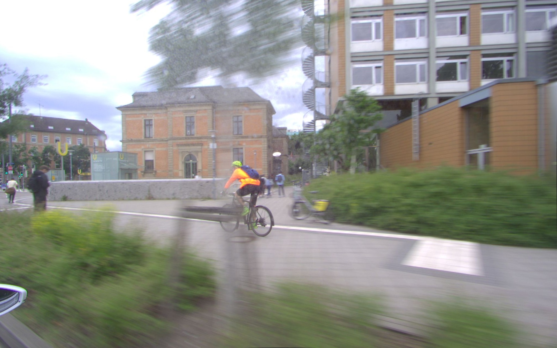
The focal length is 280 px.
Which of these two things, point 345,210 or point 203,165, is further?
point 203,165

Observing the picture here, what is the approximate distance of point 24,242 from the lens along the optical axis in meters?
4.74

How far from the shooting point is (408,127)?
787 inches

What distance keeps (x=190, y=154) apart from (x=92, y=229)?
3469cm

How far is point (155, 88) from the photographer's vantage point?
94.4 inches

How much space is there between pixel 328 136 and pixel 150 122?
28.5 m

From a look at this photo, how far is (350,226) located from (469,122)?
10.9 meters

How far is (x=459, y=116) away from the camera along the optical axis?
1437 centimetres

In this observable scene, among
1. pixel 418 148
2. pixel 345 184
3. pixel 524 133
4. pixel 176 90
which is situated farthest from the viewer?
pixel 418 148

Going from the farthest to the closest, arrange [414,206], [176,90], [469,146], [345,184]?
[469,146] > [345,184] > [414,206] > [176,90]

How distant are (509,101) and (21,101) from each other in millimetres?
18189

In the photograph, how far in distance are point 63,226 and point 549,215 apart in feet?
25.5

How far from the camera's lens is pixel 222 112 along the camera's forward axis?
2.47 metres

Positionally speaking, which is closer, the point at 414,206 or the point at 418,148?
the point at 414,206

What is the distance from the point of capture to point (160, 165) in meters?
38.4

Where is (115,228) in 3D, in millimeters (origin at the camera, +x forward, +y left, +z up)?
(4611, 2648, -760)

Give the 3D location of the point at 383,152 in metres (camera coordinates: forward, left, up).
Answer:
(24.58, -9.05, 2.26)

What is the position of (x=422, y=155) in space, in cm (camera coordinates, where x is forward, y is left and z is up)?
(1801, -911, 142)

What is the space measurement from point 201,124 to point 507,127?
3223 centimetres

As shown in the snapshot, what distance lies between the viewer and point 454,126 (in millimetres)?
14770

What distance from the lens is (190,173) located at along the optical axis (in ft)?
131

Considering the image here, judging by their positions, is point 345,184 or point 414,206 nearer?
point 414,206

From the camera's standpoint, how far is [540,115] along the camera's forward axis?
1156 cm
